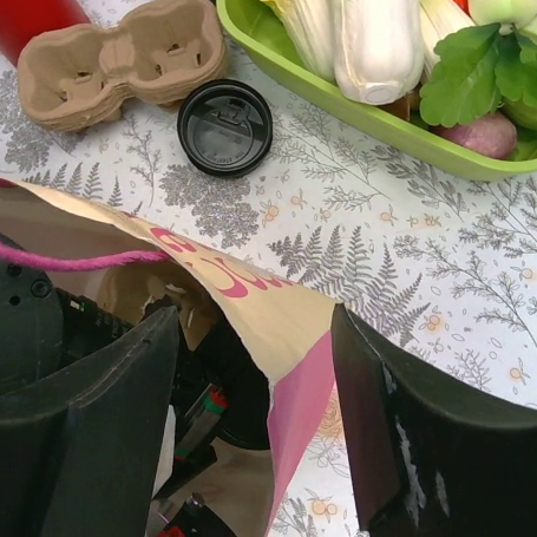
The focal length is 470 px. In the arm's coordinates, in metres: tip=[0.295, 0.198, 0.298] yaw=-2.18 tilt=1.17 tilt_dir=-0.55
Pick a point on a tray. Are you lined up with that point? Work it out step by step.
Tray: pixel (254, 26)
Spot straight below the gripper: (264, 329)
Gap right in the picture ≈ -0.040 m
Gap up in the picture ≈ 0.362 m
Picture right, in the arm's axes = (cos(yaw), sin(yaw)) = (cos(-2.18), sin(-2.18)) = (-0.572, -0.820)
Picture up, in the arm's axes = (-sin(yaw), cos(yaw)) = (0.820, -0.572)
Move = gap right * picture right + gap up * picture up = -0.040 * (-0.572, -0.820) + 0.362 * (0.820, -0.572) = (0.320, -0.174) m
Target = tip + move = (0.295, 0.198) + (0.320, -0.174) = (0.615, 0.024) m
Length of the move = sqrt(0.320^2 + (-0.174)^2) = 0.364 m
Lined up (within 0.02 m)? 0.364 >= 0.02, so no
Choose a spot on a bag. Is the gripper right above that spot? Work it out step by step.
Bag: pixel (299, 357)
Spot straight below the gripper: (264, 329)
Gap right in the picture ≈ 0.012 m
Gap up in the picture ≈ -0.009 m
Picture right, in the arm's axes = (cos(yaw), sin(yaw)) = (cos(-2.18), sin(-2.18)) = (-0.572, -0.820)
Picture up, in the arm's axes = (-sin(yaw), cos(yaw)) = (0.820, -0.572)
Move = gap right * picture right + gap up * picture up = 0.012 * (-0.572, -0.820) + (-0.009) * (0.820, -0.572) = (-0.014, -0.005) m
Target = tip + move = (0.295, 0.198) + (-0.014, -0.005) = (0.281, 0.193) m
Length of the move = sqrt((-0.014)^2 + (-0.005)^2) = 0.015 m
Lined up (within 0.02 m)? 0.015 < 0.02, so yes
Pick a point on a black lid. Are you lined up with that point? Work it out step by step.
Black lid: pixel (226, 117)
Spot straight below the gripper: (264, 329)
Gap right in the picture ≈ -0.067 m
Gap up in the picture ≈ 0.242 m
Picture right, in the arm's axes = (cos(yaw), sin(yaw)) = (cos(-2.18), sin(-2.18)) = (-0.572, -0.820)
Picture up, in the arm's axes = (-sin(yaw), cos(yaw)) = (0.820, -0.572)
Move = gap right * picture right + gap up * picture up = -0.067 * (-0.572, -0.820) + 0.242 * (0.820, -0.572) = (0.237, -0.083) m
Target = tip + move = (0.295, 0.198) + (0.237, -0.083) = (0.532, 0.115) m
Length of the move = sqrt(0.237^2 + (-0.083)^2) = 0.251 m
Lined up (within 0.02 m)? 0.251 >= 0.02, so no
